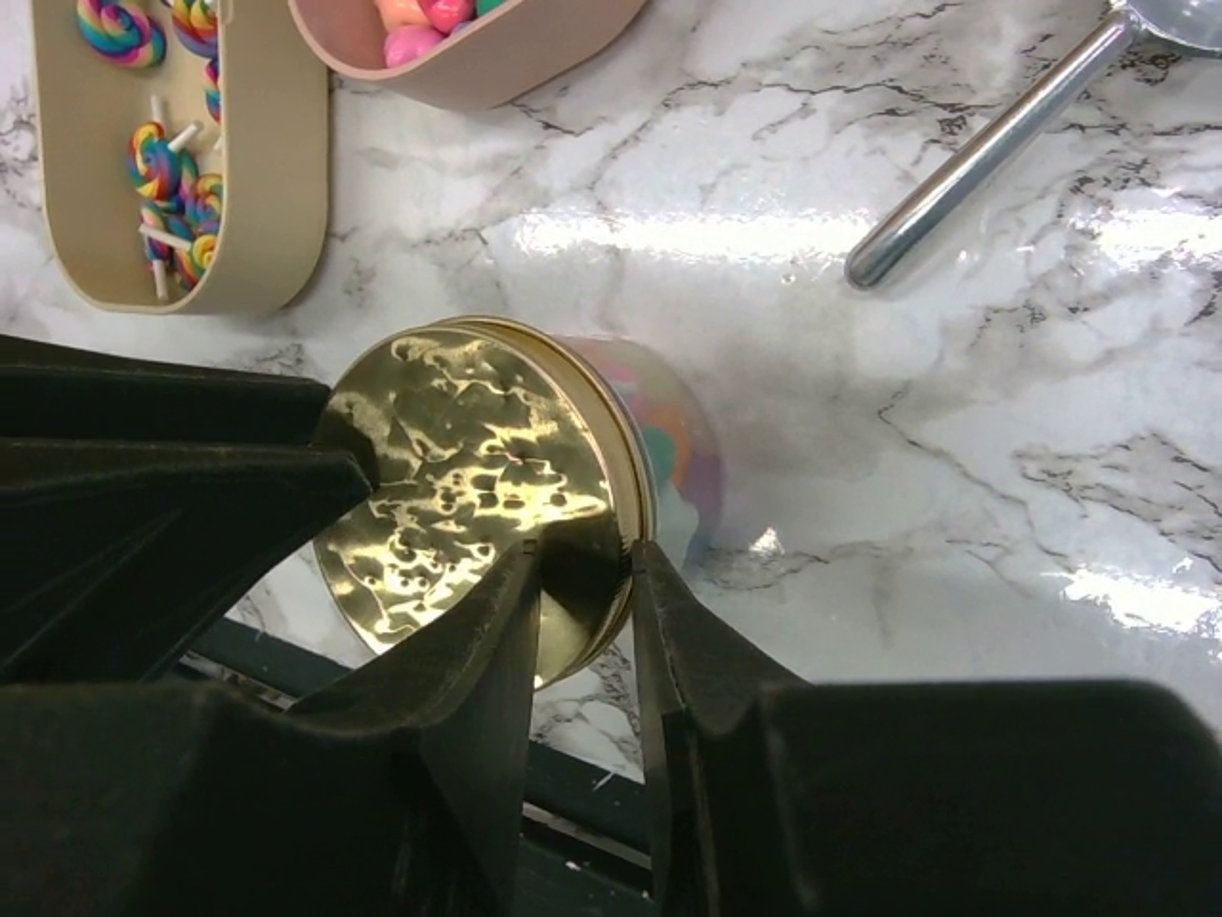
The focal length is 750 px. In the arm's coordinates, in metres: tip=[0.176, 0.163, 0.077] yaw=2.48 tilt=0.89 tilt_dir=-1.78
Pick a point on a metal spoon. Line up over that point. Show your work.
Metal spoon: at (944, 186)
Where the gripper would land: (585, 561)
Gap right in the image ≈ 0.060 m
Gap up in the image ≈ 0.074 m
Image right, in the arm's axes = (cos(yaw), sin(yaw)) = (cos(2.48), sin(2.48)) = (-0.789, 0.614)
Image up, in the arm's axes = (-sin(yaw), cos(yaw)) = (-0.614, -0.789)
Move = gap right × image right + gap up × image up = 0.060 × (-0.789, 0.614) + 0.074 × (-0.614, -0.789) = (-0.093, -0.022) m
Target = tip + move = (0.176, 0.163) + (-0.093, -0.022) = (0.083, 0.141) m
Distance to move = √((-0.093)² + (-0.022)²) = 0.096 m
Already lined up (within 0.02 m)? 0.096 ≥ 0.02, so no
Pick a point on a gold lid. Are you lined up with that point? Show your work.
Gold lid: at (482, 453)
Where the gripper would land: (585, 561)
Gap right in the image ≈ -0.023 m
Gap up in the image ≈ 0.021 m
Image right, in the arm's axes = (cos(yaw), sin(yaw)) = (cos(2.48), sin(2.48)) = (-0.789, 0.614)
Image up, in the arm's axes = (-sin(yaw), cos(yaw)) = (-0.614, -0.789)
Move = gap right × image right + gap up × image up = -0.023 × (-0.789, 0.614) + 0.021 × (-0.614, -0.789) = (0.005, -0.031) m
Target = tip + move = (0.176, 0.163) + (0.005, -0.031) = (0.181, 0.132) m
Distance to move = √(0.005² + (-0.031)²) = 0.031 m
Lined up (within 0.02 m)? 0.031 ≥ 0.02, so no
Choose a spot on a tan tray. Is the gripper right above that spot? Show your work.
Tan tray: at (273, 85)
Where the gripper would land: (585, 561)
Gap right in the image ≈ -0.125 m
Gap up in the image ≈ 0.127 m
Image right, in the arm's axes = (cos(yaw), sin(yaw)) = (cos(2.48), sin(2.48)) = (-0.789, 0.614)
Image up, in the arm's axes = (-sin(yaw), cos(yaw)) = (-0.614, -0.789)
Move = gap right × image right + gap up × image up = -0.125 × (-0.789, 0.614) + 0.127 × (-0.614, -0.789) = (0.021, -0.177) m
Target = tip + move = (0.176, 0.163) + (0.021, -0.177) = (0.197, -0.014) m
Distance to move = √(0.021² + (-0.177)²) = 0.178 m
Lined up (within 0.02 m)? 0.178 ≥ 0.02, so no
